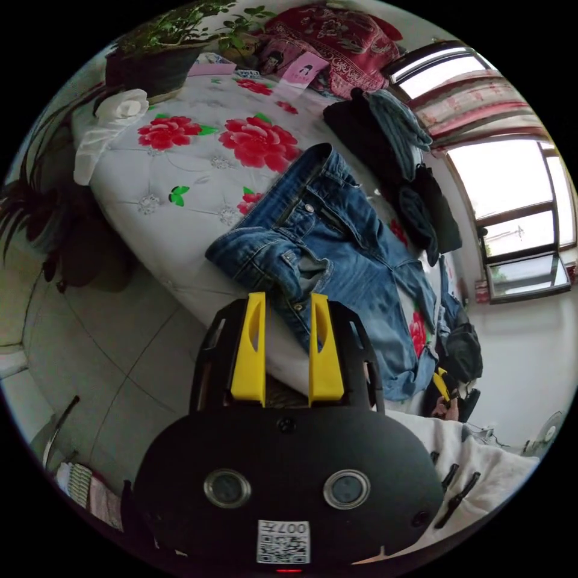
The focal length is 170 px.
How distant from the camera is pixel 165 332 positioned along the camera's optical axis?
792mm

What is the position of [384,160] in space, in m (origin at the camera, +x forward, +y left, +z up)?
(0.445, -0.336, 0.478)

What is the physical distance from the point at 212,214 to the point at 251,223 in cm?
6.0

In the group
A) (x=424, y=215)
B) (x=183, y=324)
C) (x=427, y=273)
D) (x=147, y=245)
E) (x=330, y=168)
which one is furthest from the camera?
(x=183, y=324)

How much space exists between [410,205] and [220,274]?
0.667m

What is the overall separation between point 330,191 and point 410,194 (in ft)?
1.383

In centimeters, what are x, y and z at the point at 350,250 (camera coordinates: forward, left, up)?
(33.2, -12.2, 8.6)

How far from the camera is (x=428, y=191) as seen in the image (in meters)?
0.420

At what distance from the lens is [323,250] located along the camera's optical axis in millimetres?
304

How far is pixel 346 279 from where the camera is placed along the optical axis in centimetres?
31.7

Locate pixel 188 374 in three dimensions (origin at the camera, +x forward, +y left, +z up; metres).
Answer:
(0.806, 0.599, -0.477)

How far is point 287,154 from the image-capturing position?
11.99 inches

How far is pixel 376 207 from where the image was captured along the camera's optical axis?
47.5cm

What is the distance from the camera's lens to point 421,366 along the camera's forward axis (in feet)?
1.610

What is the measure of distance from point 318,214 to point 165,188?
10.59 inches

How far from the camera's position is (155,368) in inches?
28.70

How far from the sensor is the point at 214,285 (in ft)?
0.680

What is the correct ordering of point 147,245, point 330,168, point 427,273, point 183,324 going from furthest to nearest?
point 183,324, point 427,273, point 330,168, point 147,245

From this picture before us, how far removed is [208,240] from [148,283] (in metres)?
0.935

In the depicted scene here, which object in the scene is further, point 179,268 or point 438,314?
point 438,314

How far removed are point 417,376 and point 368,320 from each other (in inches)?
14.56

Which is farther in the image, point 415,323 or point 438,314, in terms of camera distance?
point 438,314
